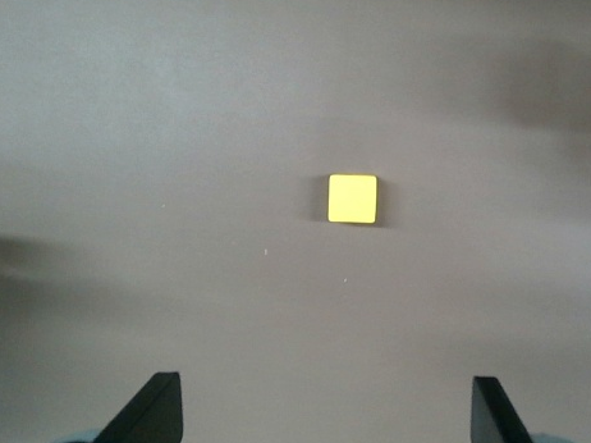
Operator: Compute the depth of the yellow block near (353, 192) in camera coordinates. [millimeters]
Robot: 522 mm.
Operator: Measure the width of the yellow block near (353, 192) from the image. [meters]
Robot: 0.050 m.
